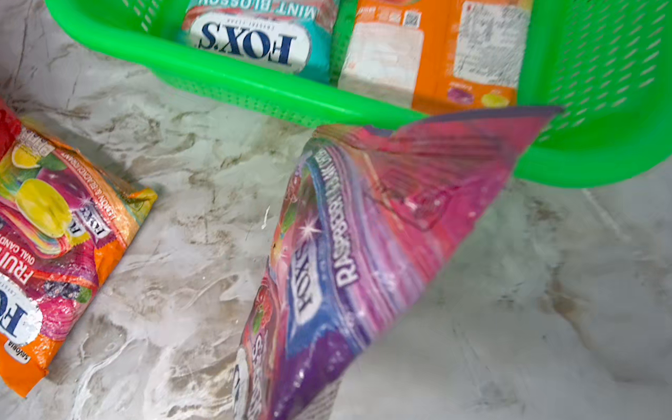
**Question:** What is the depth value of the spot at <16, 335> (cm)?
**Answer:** The spot at <16, 335> sits about 21.3 cm away.

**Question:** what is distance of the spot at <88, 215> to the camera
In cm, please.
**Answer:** Approximately 23.9 cm.

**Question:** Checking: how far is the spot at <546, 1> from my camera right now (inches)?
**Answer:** Around 13.0 in.

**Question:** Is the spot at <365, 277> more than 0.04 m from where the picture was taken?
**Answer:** Yes.

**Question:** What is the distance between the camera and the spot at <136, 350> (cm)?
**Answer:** About 23.8 cm from the camera.

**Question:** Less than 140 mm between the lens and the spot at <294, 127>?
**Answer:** No.

